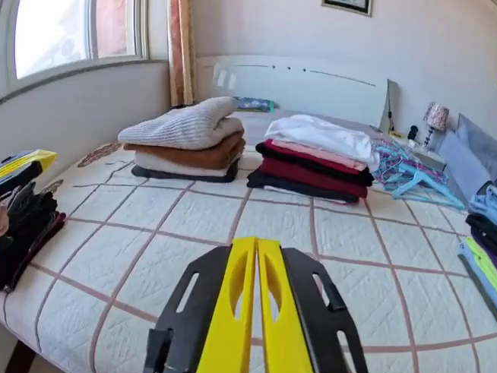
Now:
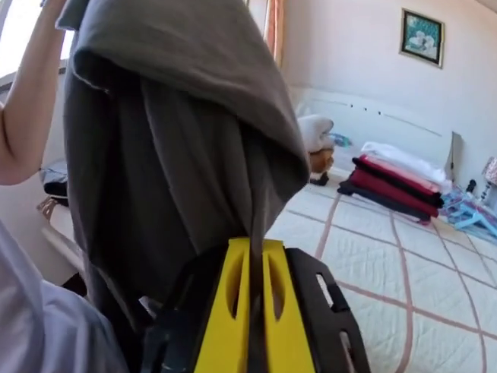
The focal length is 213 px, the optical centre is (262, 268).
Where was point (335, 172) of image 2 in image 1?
[250, 156]
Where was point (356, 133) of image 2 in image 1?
[280, 94]
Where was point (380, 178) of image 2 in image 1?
[294, 164]
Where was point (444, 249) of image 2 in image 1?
[376, 237]
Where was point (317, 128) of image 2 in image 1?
[210, 119]
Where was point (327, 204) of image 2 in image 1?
[233, 208]
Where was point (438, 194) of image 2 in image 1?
[366, 171]
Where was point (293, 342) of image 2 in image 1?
moved
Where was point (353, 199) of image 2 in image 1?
[266, 192]
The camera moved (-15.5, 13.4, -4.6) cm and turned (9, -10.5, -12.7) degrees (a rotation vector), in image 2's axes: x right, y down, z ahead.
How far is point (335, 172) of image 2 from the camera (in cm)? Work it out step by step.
Match in image 1: (250, 156)
Lens distortion: too large to triangulate
Depth by eye ≈ 94.4 cm
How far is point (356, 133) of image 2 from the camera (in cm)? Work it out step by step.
Match in image 1: (280, 94)
Lens distortion: too large to triangulate
Depth by eye ≈ 195.9 cm
